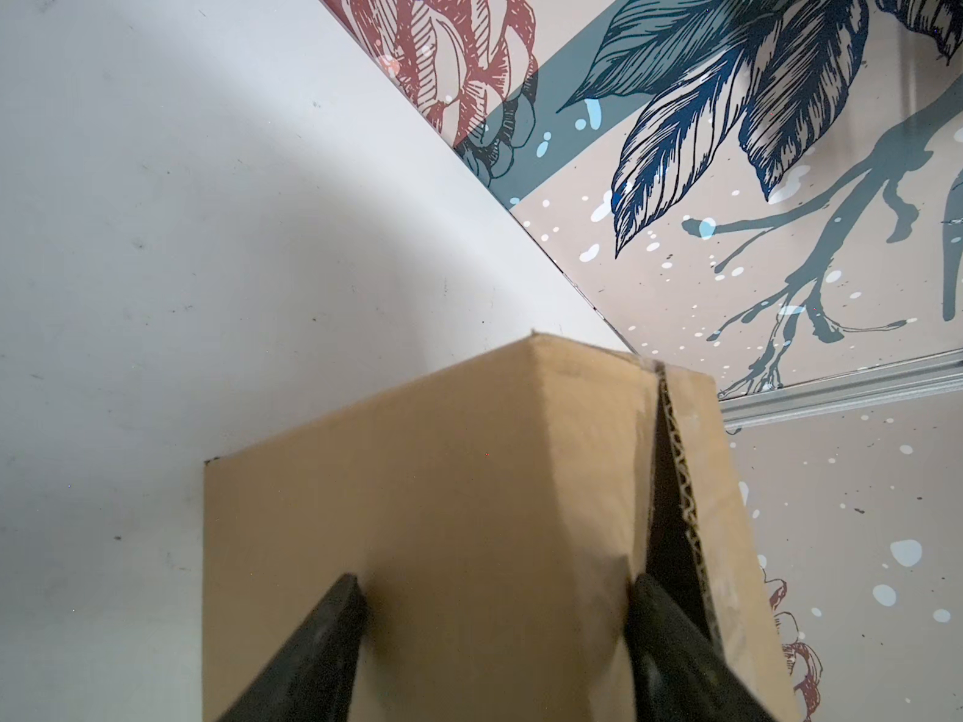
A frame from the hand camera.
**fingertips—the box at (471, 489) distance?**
0.034 metres

